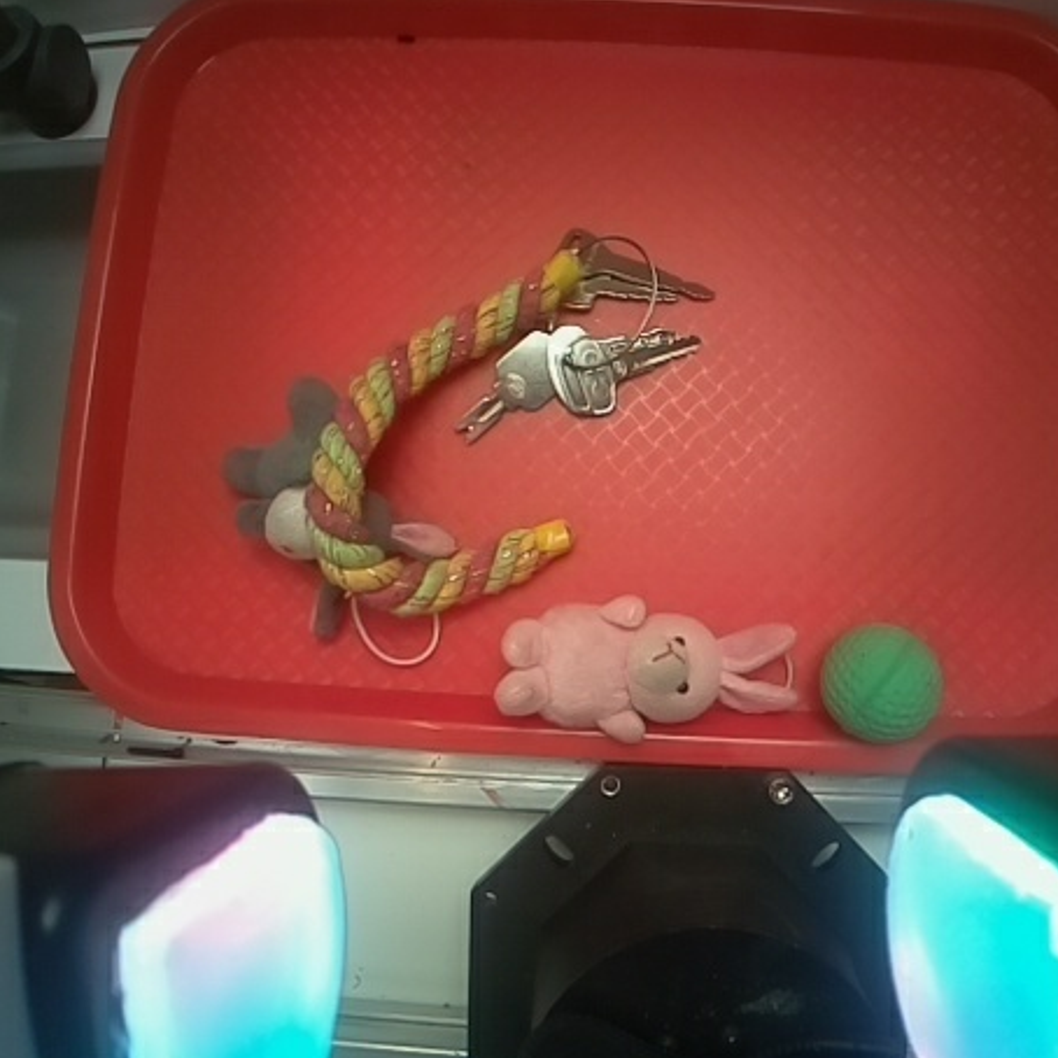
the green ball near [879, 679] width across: 4.1 centimeters
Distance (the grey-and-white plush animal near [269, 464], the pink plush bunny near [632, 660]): 14.4 centimeters
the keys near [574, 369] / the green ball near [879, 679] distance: 15.7 centimeters
